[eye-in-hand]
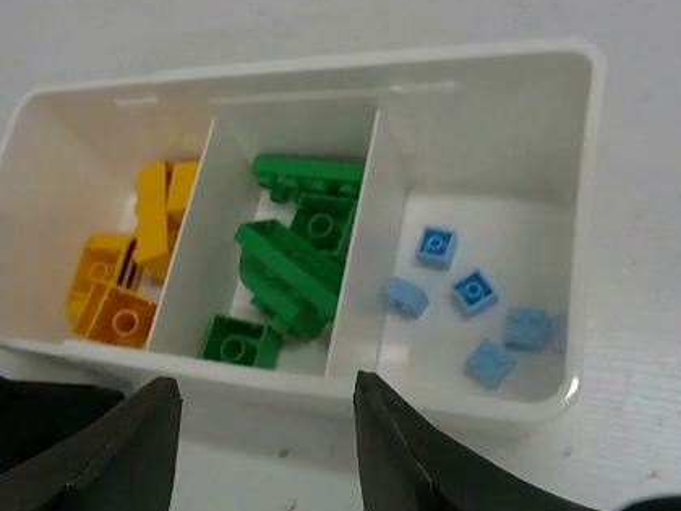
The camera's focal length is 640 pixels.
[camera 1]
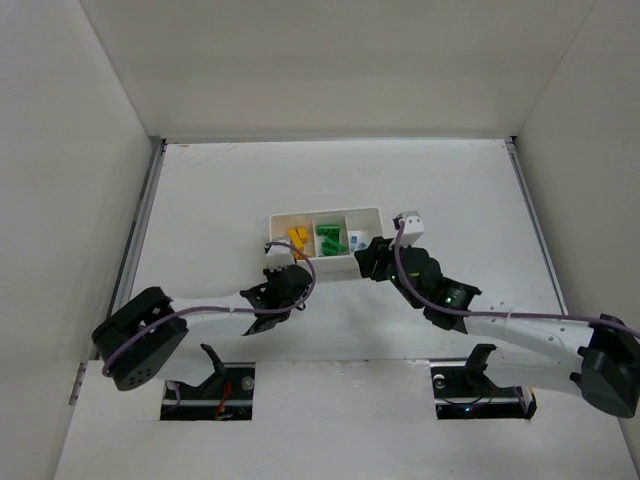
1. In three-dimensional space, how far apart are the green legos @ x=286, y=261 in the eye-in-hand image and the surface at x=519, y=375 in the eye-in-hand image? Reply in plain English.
From the green legos @ x=286, y=261 in the eye-in-hand image to the surface at x=519, y=375 in the eye-in-hand image it is 11.5 centimetres.
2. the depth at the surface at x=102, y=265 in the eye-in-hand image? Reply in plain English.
The camera sees the surface at x=102, y=265 in the eye-in-hand image at a depth of 36.3 centimetres.
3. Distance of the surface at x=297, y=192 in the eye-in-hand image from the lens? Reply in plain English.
The camera's distance to the surface at x=297, y=192 in the eye-in-hand image comes out to 33.6 centimetres.
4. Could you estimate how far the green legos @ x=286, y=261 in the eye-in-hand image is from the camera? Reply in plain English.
Looking through the camera, the green legos @ x=286, y=261 in the eye-in-hand image is about 28.7 centimetres away.
